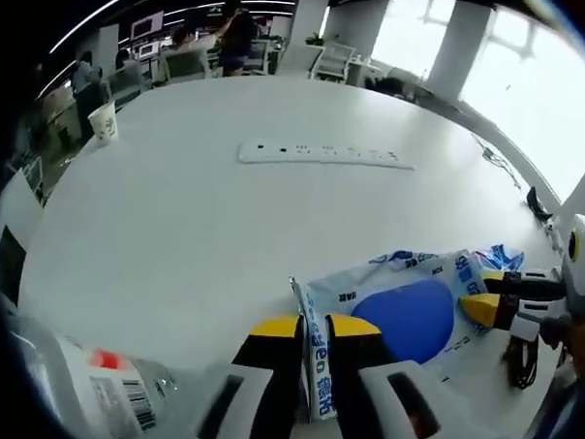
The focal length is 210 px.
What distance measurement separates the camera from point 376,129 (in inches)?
15.64

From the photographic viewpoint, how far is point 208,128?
1.025 feet

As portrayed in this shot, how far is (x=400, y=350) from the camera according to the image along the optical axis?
0.379ft

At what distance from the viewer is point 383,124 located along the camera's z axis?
43.1 cm

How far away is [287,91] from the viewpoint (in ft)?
1.632

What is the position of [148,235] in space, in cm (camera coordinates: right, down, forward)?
(-14.6, 1.5, 17.0)

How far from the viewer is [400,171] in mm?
297

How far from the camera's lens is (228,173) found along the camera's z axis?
238mm

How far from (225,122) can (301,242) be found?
27.9 cm

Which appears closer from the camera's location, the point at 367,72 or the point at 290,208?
the point at 290,208

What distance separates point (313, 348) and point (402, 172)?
300 millimetres

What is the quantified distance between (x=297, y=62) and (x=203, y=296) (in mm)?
1948

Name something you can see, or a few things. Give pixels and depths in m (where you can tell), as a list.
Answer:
- labelled bottle (105, 392)
- pale blue wipes pack (405, 305): 0.140 m
- white power strip (323, 152): 0.292 m
- black cable (523, 354)
- paper cup (102, 121)
- white table (221, 213): 0.198 m

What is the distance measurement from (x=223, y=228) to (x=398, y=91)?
2.522 metres

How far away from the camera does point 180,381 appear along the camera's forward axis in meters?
0.096

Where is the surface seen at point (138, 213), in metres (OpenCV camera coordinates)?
(-0.175, -0.009, 0.185)

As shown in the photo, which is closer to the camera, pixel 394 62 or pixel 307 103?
pixel 307 103

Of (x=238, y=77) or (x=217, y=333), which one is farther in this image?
(x=238, y=77)
